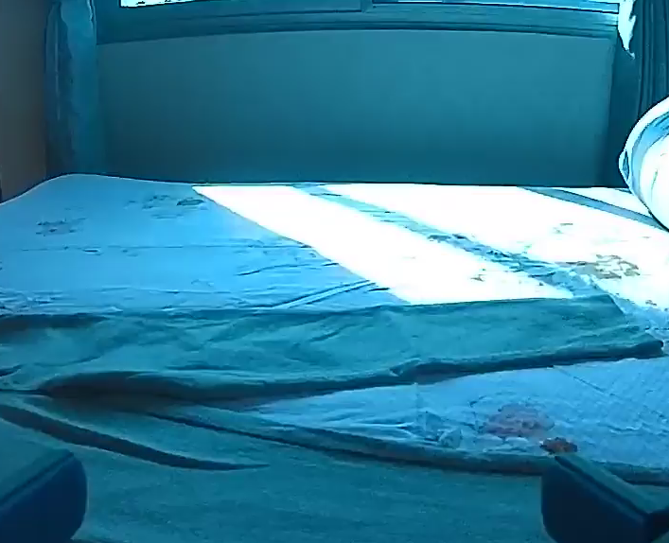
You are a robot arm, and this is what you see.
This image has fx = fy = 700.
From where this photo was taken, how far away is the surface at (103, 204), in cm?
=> Looks like 143.5 centimetres.
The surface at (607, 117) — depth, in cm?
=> About 193.3 centimetres.
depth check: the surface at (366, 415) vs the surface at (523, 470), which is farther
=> the surface at (366, 415)
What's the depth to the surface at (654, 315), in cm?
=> 77.9 centimetres from the camera.
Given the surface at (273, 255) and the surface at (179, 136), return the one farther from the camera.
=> My answer is the surface at (179, 136).
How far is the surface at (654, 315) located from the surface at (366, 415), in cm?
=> They're about 41.4 centimetres apart.
